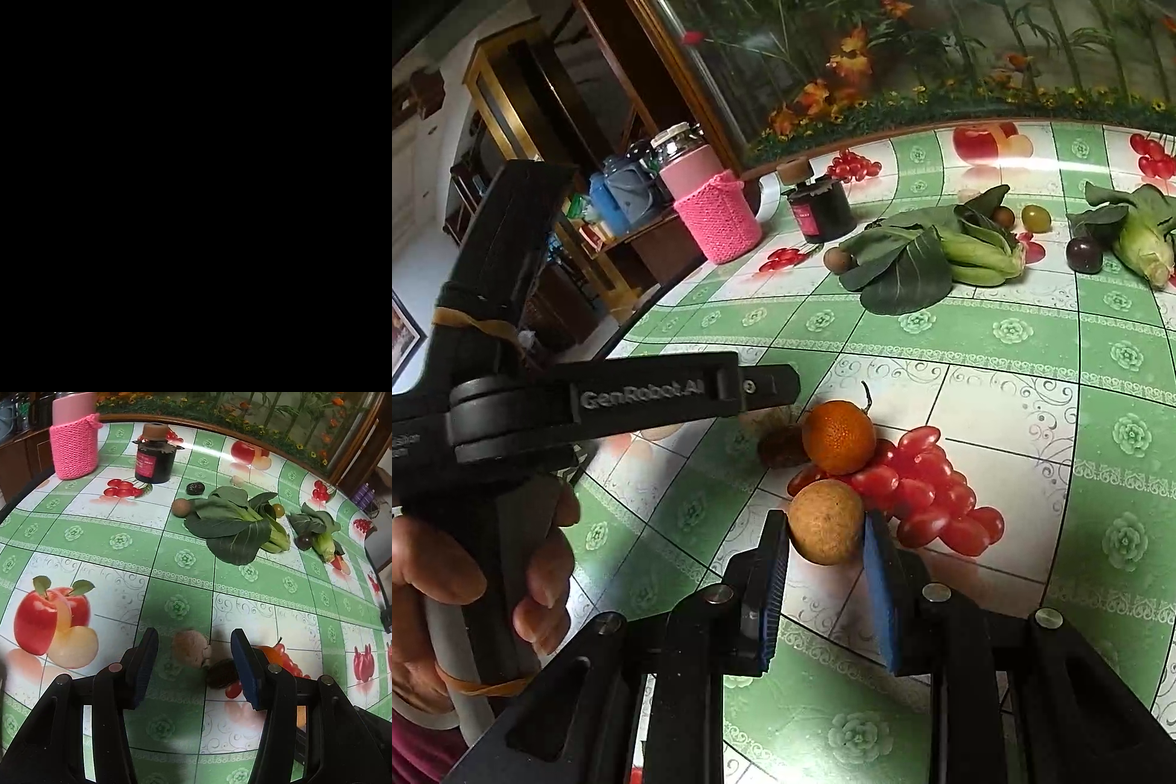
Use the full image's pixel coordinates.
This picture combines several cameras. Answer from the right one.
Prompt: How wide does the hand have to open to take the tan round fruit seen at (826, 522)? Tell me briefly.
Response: The tan round fruit seen at (826, 522): about 0.9 inches.

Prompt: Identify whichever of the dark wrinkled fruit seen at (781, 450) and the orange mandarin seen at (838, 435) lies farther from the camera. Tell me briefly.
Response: the dark wrinkled fruit

